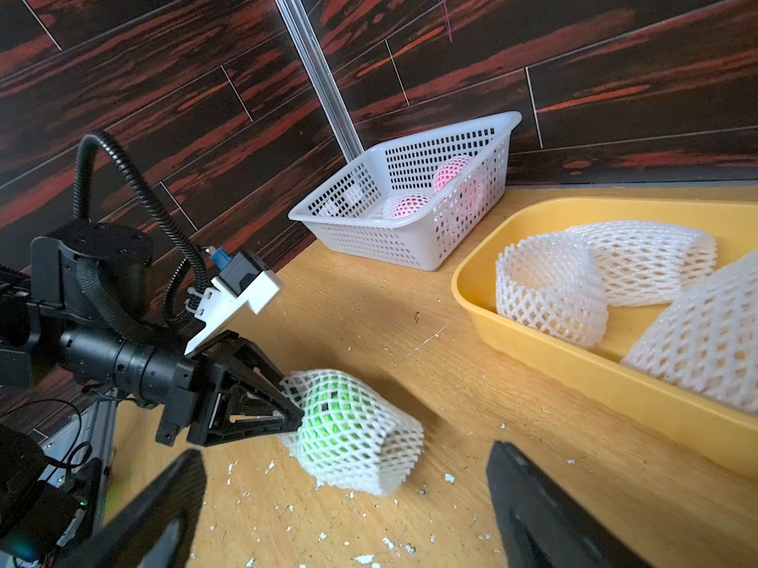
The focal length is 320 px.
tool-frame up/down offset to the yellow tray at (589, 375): 5.7 cm down
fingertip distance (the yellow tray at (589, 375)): 19.9 cm
